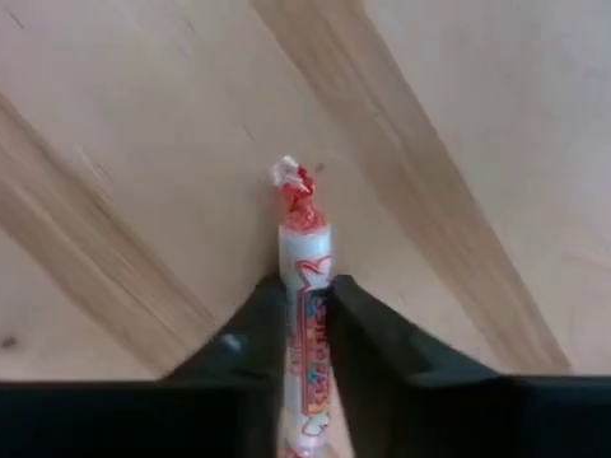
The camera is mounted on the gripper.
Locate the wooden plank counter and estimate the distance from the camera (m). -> (60, 153), 0.081 m
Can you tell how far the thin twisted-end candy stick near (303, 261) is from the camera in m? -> 0.092
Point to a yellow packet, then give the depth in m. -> No yellow packet in this image.
